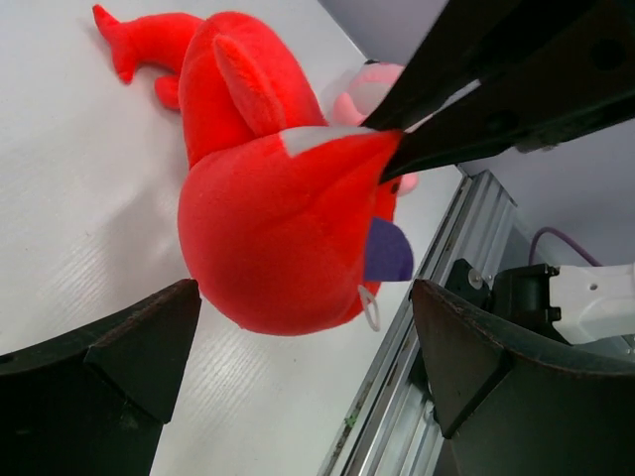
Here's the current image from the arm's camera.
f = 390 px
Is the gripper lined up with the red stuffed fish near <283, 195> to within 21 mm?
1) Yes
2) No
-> 2
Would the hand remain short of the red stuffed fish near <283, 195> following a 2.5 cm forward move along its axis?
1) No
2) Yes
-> 1
